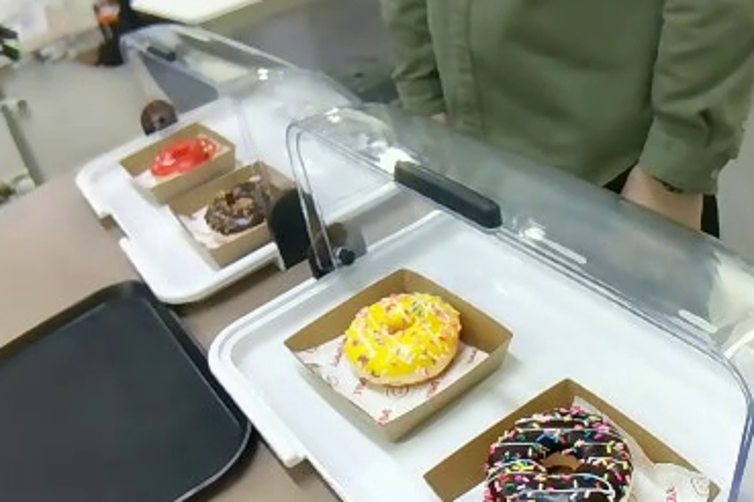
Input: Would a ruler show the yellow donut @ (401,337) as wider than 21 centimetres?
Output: no
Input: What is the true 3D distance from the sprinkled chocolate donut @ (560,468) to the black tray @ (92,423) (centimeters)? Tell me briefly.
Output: Approximately 41.6 centimetres.
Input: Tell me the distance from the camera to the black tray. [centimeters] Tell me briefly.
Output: Looks like 60.8 centimetres.
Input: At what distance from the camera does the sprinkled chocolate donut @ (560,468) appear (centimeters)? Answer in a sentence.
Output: It's 44.0 centimetres away.
